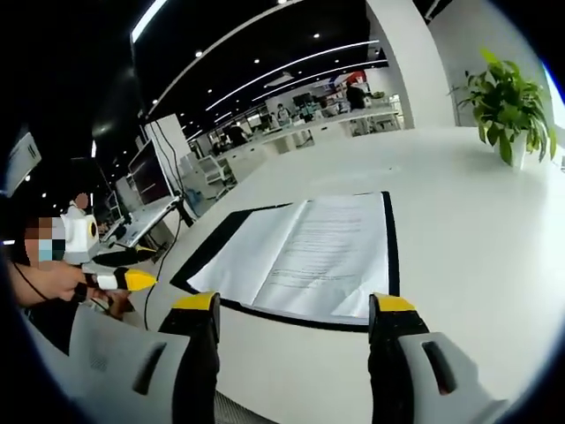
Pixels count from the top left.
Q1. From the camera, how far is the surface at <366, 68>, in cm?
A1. Around 439.2 cm.

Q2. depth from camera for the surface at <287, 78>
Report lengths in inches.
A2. Around 194.9 in.

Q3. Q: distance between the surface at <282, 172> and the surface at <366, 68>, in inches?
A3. Around 256.0 in.

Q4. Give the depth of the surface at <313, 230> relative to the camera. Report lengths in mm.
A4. Around 355 mm.

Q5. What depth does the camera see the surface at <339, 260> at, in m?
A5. Around 0.268 m.

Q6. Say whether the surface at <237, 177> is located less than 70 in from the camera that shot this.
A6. No.

